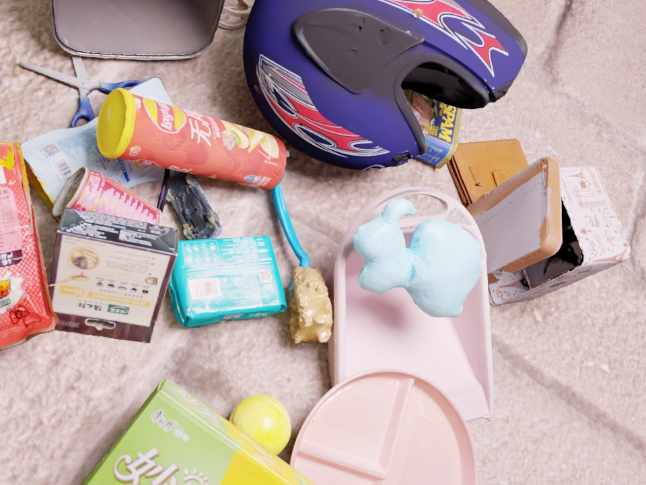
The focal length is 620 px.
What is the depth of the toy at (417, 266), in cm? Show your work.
Opposite edges: (357, 229), (473, 288)
Actual size parallel to the image plane ~ 14.1 cm
Size in pixels = sqrt((473 - 357)**2 + (288 - 229)**2) = 130 px
Depth = focal length * actual size / size in pixels = 620 * 14.1 / 130 = 67.2 cm
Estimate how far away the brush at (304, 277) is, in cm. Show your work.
Opposite edges: (279, 184), (299, 342)
Actual size parallel to the image plane ~ 19.0 cm
Size in pixels = sqrt((299 - 279)**2 + (342 - 184)**2) = 159 px
Depth = focal length * actual size / size in pixels = 620 * 19.0 / 159 = 74.1 cm
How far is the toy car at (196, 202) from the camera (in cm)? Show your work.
Opposite edges: (173, 171), (207, 238)
Actual size parallel to the image plane ~ 8.7 cm
Size in pixels = sqrt((207 - 173)**2 + (238 - 171)**2) = 75 px
Depth = focal length * actual size / size in pixels = 620 * 8.7 / 75 = 71.9 cm
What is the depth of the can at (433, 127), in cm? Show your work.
Opposite edges: (433, 99), (433, 166)
Actual size parallel to the image plane ~ 9.7 cm
Size in pixels = 166 - 99 = 67 px
Depth = focal length * actual size / size in pixels = 620 * 9.7 / 67 = 89.8 cm
